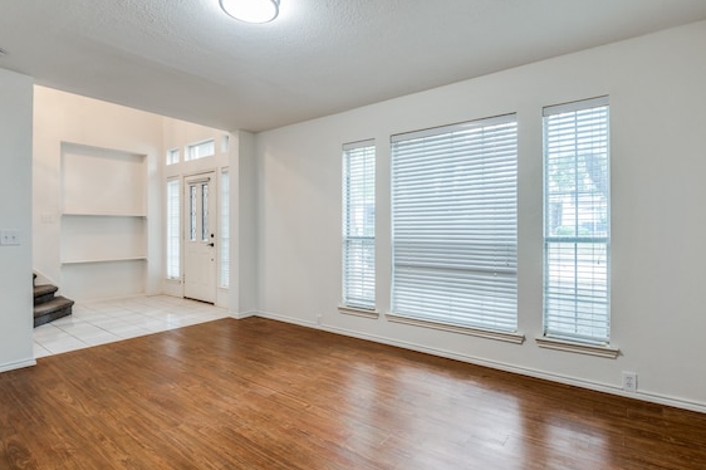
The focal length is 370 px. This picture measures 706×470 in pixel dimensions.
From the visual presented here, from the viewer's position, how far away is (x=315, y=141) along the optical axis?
189 inches

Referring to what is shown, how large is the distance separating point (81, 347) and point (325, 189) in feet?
10.6

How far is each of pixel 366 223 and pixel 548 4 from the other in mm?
2619

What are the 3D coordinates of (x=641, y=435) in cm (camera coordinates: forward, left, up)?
(221, -176, -122)

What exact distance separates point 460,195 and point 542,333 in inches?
56.2

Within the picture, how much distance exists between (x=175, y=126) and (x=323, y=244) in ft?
14.3

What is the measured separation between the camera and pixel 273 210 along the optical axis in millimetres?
5298

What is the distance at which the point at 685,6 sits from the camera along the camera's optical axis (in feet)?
7.75

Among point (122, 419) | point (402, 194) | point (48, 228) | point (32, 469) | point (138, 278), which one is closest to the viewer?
point (32, 469)

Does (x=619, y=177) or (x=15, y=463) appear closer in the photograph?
(x=15, y=463)

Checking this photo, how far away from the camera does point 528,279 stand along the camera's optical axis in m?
3.17

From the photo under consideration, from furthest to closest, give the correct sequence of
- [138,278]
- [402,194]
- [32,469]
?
[138,278] → [402,194] → [32,469]

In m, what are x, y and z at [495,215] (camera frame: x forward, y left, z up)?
(3.38, -1.30, 0.18)

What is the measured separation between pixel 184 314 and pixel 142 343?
55.4 inches

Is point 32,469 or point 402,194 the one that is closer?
point 32,469

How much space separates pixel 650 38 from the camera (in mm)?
2691

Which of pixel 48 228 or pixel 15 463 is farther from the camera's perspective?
pixel 48 228

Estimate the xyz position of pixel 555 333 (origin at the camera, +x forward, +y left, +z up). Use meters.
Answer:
(3.08, -1.71, -0.83)

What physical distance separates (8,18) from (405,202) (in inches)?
133

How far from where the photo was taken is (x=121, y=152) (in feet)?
22.5

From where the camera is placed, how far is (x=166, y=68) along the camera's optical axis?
326 cm

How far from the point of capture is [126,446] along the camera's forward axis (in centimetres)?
215

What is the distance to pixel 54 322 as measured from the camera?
16.8ft
